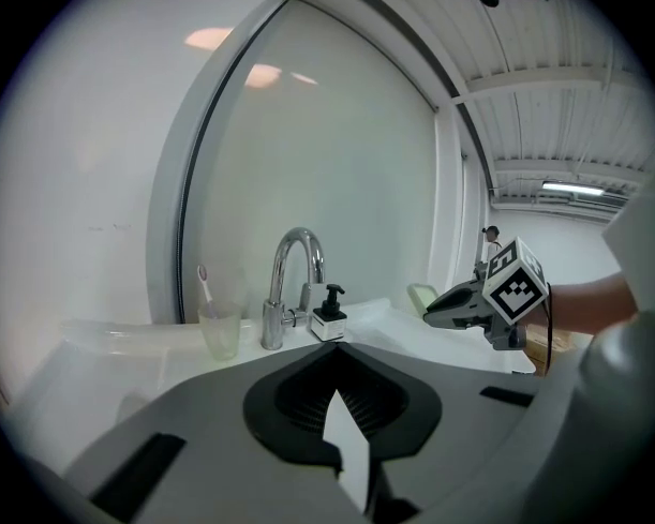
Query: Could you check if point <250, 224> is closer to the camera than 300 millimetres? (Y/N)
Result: N.
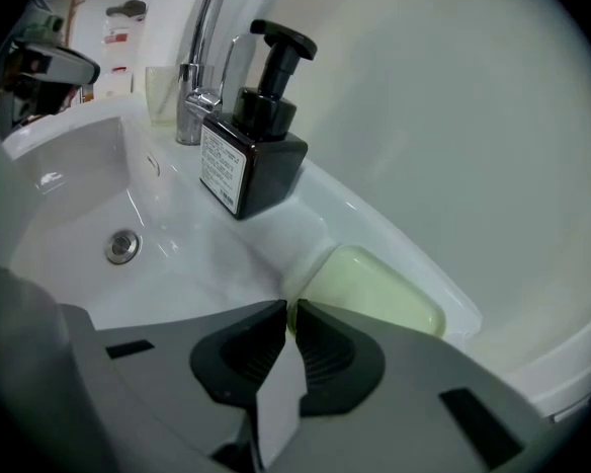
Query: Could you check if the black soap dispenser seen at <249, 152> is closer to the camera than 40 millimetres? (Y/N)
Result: N.
